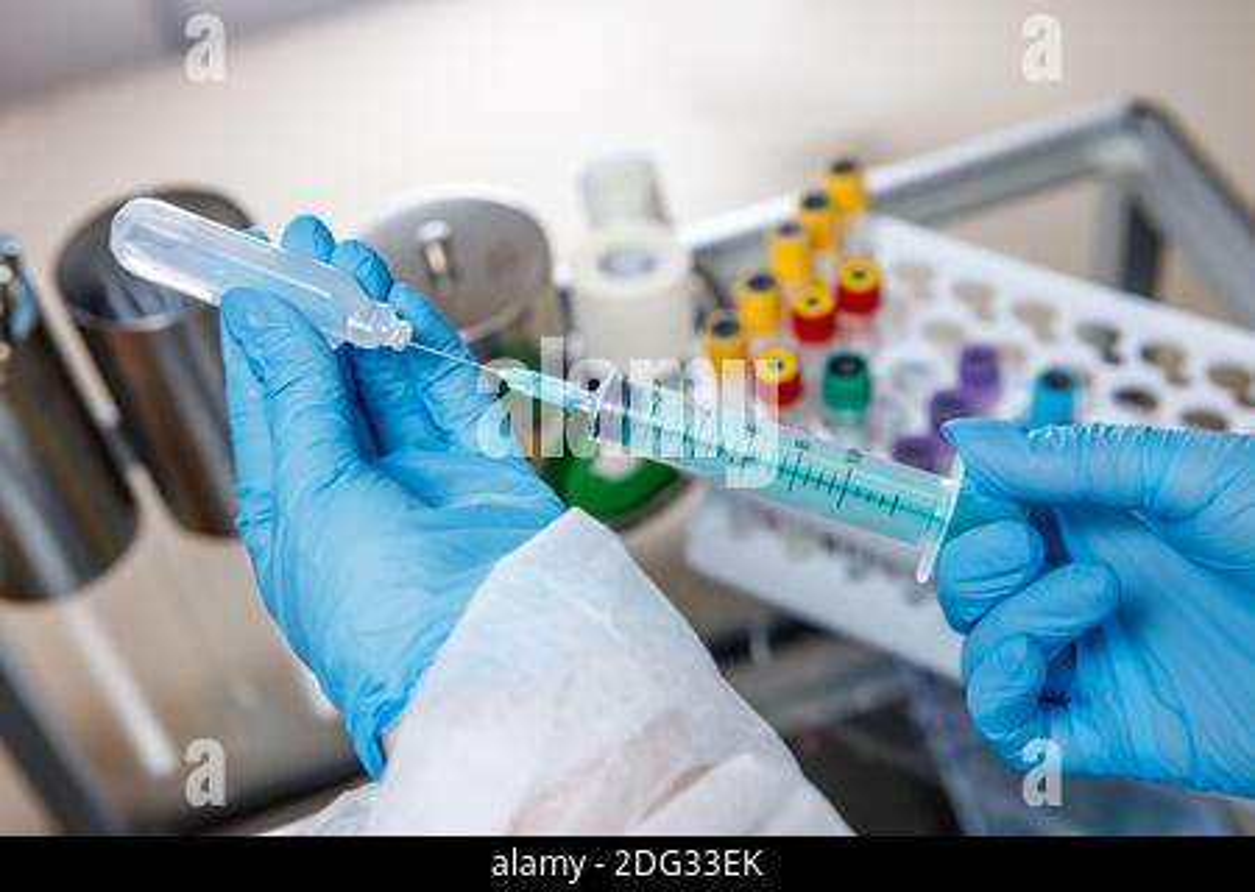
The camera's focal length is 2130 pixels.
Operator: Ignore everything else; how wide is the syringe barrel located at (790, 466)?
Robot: 23 millimetres
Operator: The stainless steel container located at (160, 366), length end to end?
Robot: 130 millimetres
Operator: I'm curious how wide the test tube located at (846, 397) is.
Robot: 18 millimetres
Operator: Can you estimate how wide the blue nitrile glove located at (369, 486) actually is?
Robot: 89 millimetres
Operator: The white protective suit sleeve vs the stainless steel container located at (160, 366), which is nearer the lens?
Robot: the white protective suit sleeve
